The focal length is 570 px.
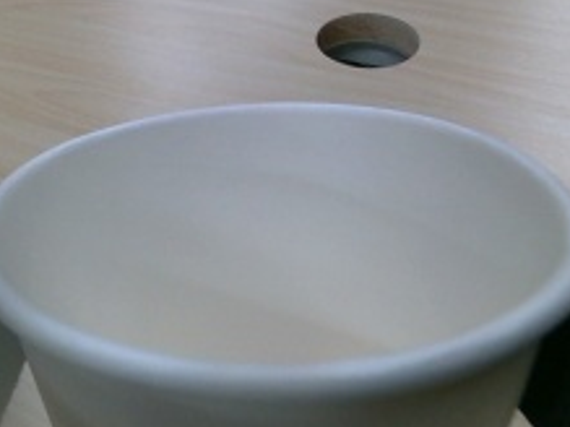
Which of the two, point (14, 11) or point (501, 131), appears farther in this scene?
point (14, 11)

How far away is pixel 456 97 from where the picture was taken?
0.848 ft

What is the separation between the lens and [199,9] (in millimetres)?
313

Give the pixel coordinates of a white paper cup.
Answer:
[282,256]

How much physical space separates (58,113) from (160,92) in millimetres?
49

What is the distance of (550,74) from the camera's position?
0.270m

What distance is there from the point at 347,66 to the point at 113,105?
11.3 cm

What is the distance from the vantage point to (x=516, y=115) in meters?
0.251

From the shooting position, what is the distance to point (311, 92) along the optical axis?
262 mm

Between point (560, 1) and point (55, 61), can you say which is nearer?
point (55, 61)

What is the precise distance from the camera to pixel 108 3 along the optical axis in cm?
31.9

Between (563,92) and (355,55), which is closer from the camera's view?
(563,92)

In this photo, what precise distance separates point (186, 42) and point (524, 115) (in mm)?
163

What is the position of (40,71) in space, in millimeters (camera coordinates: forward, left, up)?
(273, 126, 73)

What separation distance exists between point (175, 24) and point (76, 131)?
0.096 m

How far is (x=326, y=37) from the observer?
301 millimetres

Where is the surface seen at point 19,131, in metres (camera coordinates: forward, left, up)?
(0.243, 0.121, 0.037)

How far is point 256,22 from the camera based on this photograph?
0.302 meters
